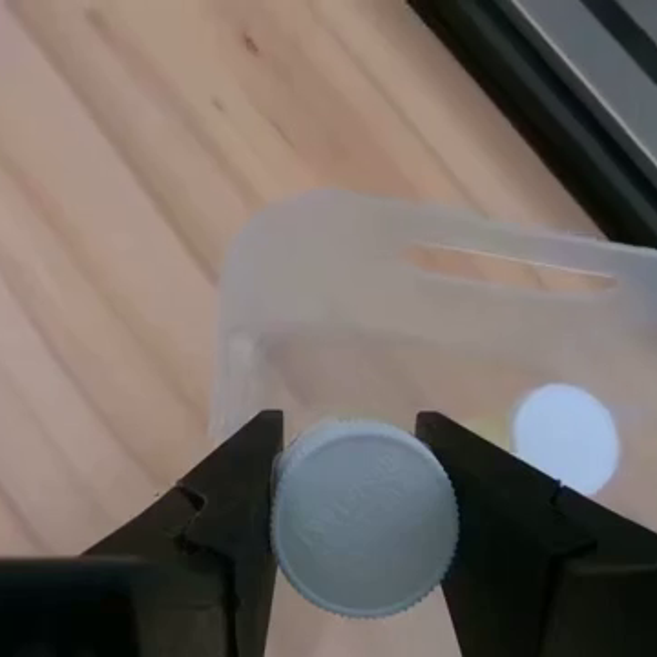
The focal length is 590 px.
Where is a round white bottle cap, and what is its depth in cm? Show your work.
Location: (364, 500)
Edge pixels: (365, 420), (365, 615)
Span in pixels = 615 − 420 = 195 px
Real span ≈ 2.7 cm
Depth = focal length × real span ÷ span in pixels = 590 × 2.7 ÷ 195 = 8.2 cm
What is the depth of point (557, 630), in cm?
6.0
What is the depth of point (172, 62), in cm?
22.3
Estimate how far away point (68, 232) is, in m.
0.205
